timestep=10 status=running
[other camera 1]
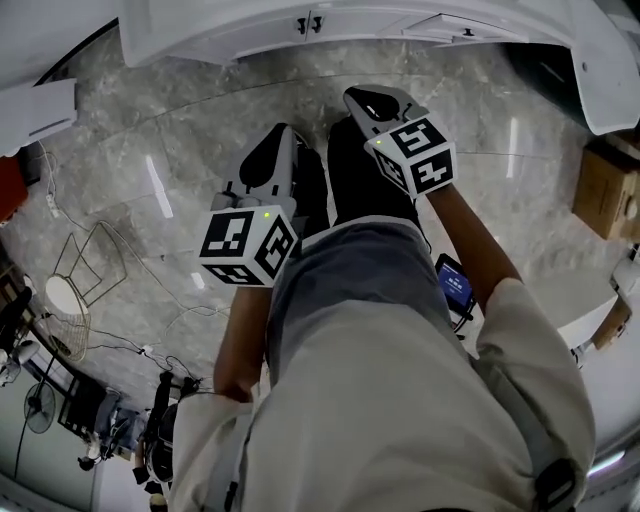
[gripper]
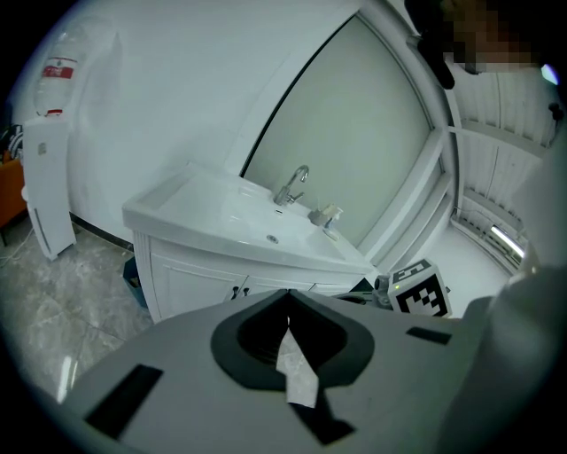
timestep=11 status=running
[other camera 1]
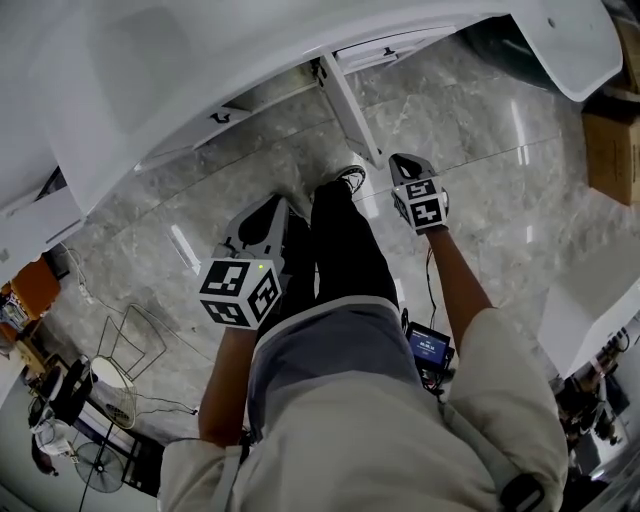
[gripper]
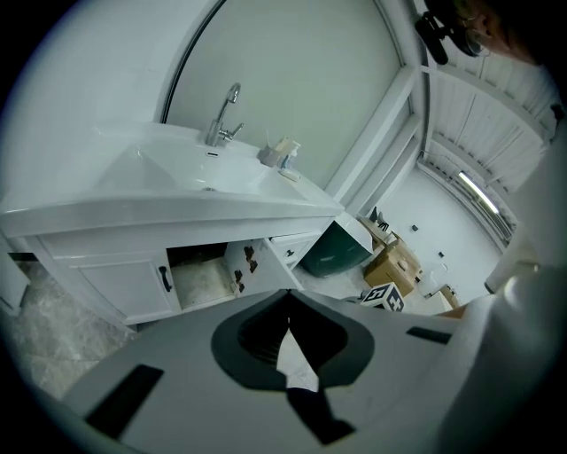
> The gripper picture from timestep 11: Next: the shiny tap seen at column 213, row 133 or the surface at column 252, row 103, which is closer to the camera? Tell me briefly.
The shiny tap seen at column 213, row 133 is in front.
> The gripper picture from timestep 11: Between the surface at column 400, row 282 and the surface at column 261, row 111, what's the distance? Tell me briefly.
The distance is about 2.242 meters.
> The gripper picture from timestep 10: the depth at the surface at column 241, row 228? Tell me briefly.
It's roughly 0.587 meters from the lens.
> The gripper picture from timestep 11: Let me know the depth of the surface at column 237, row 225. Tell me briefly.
About 0.301 meters.
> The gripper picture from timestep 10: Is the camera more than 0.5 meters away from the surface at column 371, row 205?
Yes.
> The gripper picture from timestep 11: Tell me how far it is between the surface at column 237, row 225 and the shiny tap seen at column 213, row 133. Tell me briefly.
Best guess: 0.438 meters.
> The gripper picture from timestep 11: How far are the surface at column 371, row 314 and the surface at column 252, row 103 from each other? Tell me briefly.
It comes to 0.915 meters.
